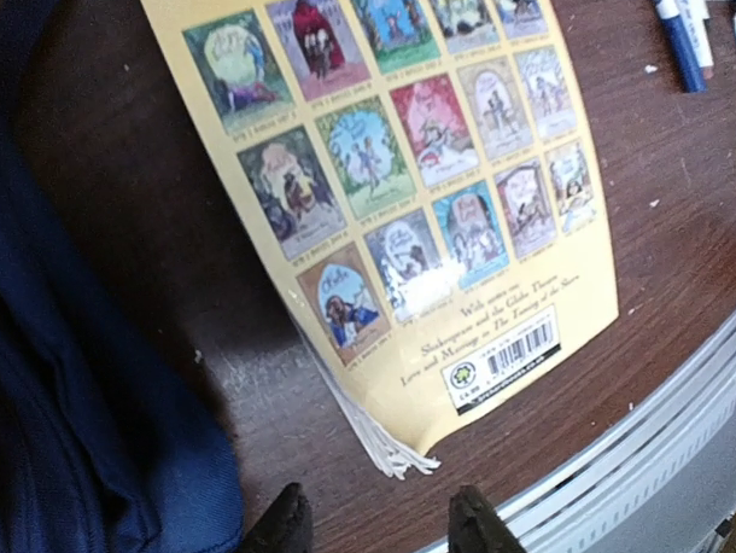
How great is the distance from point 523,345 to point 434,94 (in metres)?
0.097

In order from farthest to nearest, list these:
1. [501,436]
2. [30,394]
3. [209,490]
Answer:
[501,436] > [209,490] > [30,394]

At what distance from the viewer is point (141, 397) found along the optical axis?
10.0 cm

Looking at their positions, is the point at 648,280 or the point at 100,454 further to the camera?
the point at 648,280

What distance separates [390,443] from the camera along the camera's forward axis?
136 millimetres

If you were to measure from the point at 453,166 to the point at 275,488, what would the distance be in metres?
0.138

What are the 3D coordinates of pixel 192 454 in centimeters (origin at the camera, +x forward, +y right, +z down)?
(10.9, -5.4, 5.4)

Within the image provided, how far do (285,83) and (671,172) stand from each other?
18.1 centimetres

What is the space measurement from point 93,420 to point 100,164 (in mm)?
72

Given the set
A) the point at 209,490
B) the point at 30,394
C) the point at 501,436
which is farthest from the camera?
the point at 501,436

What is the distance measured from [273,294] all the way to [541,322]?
100mm

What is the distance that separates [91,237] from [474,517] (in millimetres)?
128

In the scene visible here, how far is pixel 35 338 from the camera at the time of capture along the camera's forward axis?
7.2 cm

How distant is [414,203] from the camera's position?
11.9 centimetres

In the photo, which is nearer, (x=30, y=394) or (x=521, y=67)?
(x=30, y=394)

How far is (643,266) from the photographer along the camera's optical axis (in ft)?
0.550

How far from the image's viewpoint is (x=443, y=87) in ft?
0.371

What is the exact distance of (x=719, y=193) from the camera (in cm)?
17.4

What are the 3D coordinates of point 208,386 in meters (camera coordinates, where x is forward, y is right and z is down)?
(0.128, -0.055, 0.037)

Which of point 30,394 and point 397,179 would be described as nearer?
point 30,394

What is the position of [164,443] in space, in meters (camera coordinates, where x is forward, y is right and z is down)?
(0.103, -0.060, 0.049)

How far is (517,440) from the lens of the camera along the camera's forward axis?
0.573ft

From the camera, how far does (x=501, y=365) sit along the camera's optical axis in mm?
148
